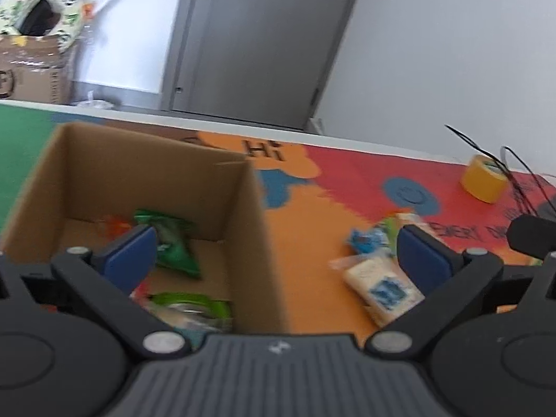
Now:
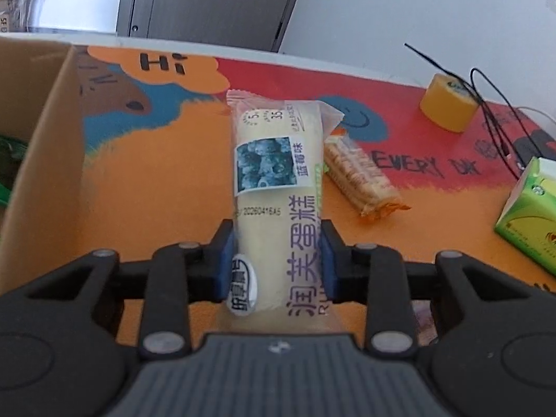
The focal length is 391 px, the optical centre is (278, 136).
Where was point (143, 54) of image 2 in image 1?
[244, 141]
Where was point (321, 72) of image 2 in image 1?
[383, 156]
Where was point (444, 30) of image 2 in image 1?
[474, 103]
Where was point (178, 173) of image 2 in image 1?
[301, 245]
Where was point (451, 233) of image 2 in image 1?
hidden
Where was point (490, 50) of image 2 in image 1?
[515, 122]
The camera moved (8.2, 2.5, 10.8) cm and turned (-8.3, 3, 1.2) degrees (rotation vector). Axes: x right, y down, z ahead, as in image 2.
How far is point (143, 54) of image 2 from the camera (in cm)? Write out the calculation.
Same point in image 1: (244, 141)
Lens distortion: too large to triangulate
Depth by eye ≈ 42.3 cm
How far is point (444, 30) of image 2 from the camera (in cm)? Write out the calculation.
Same point in image 1: (474, 103)
Lens distortion: too large to triangulate
Depth by eye ≈ 102.5 cm
